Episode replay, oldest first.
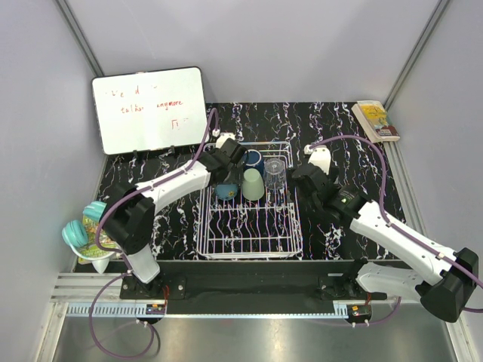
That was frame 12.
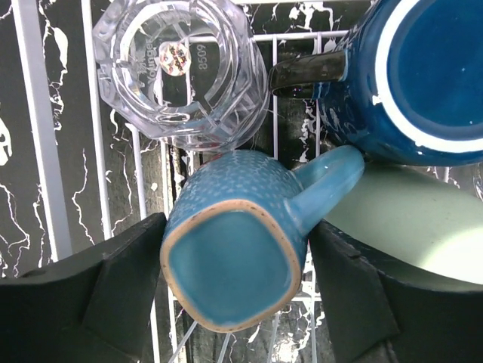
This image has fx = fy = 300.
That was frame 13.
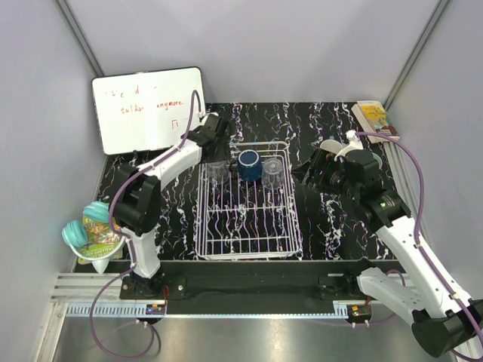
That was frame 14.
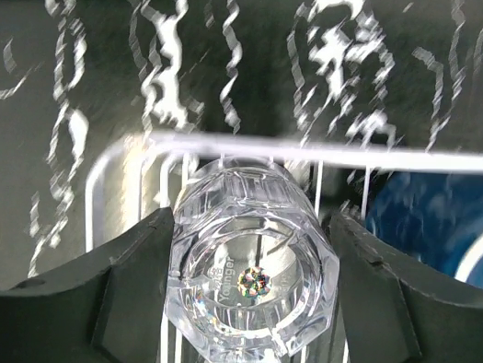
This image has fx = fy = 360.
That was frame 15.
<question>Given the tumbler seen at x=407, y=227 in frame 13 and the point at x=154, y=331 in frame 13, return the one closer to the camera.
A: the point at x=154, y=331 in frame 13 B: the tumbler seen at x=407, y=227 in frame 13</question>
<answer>B</answer>
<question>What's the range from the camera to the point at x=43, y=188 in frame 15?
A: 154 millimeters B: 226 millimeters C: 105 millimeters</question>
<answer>B</answer>
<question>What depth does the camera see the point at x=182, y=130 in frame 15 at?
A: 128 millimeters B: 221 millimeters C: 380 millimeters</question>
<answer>B</answer>
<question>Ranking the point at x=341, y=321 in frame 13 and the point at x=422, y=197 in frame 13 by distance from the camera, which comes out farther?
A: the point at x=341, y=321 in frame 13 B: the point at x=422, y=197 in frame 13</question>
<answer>B</answer>
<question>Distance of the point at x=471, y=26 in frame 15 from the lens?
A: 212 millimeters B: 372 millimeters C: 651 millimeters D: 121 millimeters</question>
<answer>A</answer>
